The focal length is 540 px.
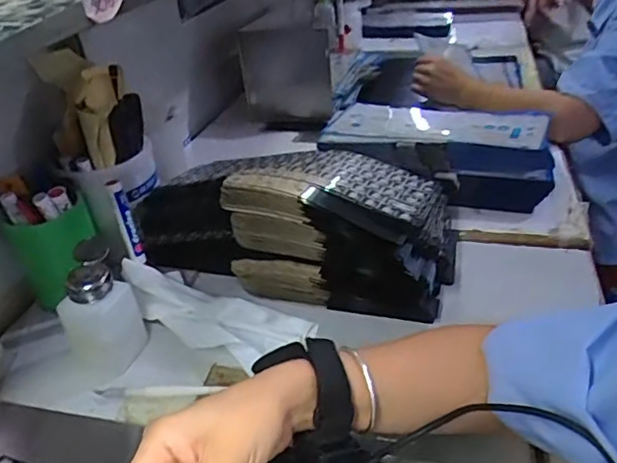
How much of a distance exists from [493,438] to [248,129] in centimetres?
79.6

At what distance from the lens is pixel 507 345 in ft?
1.255

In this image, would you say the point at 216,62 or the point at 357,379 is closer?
the point at 357,379

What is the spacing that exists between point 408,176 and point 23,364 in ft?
1.482

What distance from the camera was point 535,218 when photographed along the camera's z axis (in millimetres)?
678

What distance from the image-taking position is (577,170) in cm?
104.9

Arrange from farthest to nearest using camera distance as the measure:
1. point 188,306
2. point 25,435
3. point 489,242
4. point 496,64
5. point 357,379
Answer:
point 496,64
point 489,242
point 188,306
point 25,435
point 357,379

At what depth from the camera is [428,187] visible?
0.588 metres

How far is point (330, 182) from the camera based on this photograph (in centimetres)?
56.4

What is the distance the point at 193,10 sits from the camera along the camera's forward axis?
3.336 ft

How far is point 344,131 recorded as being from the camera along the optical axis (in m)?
0.805

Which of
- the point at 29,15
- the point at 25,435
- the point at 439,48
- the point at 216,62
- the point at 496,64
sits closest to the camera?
the point at 29,15

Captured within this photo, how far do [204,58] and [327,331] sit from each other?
600mm

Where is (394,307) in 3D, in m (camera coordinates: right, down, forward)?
(0.088, 0.078, 0.553)

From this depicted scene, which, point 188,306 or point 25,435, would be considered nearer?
point 25,435

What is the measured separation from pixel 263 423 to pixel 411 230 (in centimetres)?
27.2

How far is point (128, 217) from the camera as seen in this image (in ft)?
1.869

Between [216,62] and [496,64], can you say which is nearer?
[216,62]

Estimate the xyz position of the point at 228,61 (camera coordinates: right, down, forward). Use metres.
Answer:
(-0.149, -0.316, 1.000)

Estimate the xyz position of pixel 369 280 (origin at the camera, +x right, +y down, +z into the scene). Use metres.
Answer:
(0.061, 0.049, 0.538)

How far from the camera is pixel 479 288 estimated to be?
2.054 feet

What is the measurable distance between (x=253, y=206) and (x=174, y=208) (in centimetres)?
12.1

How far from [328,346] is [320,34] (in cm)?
69.1
